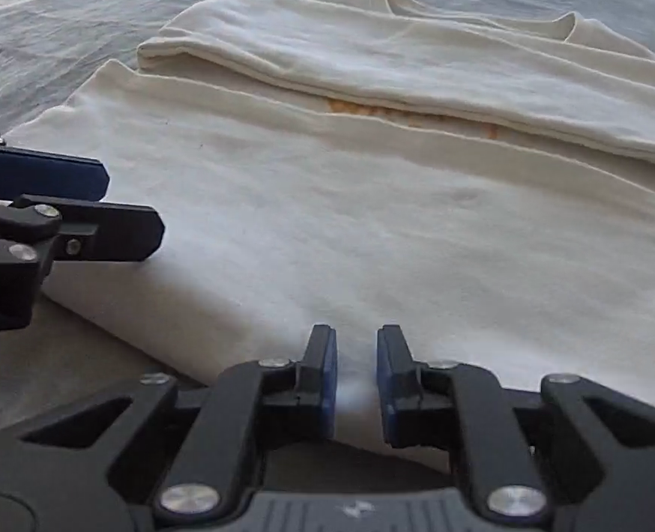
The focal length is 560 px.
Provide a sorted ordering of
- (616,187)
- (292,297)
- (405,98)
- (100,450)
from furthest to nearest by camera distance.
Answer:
(405,98)
(616,187)
(292,297)
(100,450)

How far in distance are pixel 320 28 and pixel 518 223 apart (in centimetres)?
20.0

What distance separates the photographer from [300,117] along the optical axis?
0.26m

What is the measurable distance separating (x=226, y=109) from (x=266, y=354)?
0.519ft

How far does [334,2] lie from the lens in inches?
14.57

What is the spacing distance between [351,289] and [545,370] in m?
0.07

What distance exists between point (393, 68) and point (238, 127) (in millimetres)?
96

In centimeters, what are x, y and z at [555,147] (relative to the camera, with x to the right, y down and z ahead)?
(10.6, -5.4, 24.1)

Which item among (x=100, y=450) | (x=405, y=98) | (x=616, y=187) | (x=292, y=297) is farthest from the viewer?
(x=405, y=98)

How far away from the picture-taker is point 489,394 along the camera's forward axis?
0.284 ft

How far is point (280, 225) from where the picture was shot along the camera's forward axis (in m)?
0.21

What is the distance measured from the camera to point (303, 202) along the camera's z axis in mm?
223

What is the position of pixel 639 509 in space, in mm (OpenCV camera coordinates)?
(35, 29, 52)

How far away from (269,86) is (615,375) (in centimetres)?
22.4

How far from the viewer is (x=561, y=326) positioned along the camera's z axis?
0.17 m

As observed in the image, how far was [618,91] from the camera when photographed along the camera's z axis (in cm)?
27.3

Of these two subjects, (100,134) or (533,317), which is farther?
(100,134)

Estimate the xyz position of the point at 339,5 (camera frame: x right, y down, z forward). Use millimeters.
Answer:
(7, -175, 348)

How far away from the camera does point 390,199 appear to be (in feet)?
0.73

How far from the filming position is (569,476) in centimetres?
7.1

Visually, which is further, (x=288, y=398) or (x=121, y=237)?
(x=121, y=237)

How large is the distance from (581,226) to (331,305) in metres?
0.10

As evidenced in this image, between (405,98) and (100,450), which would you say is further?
(405,98)
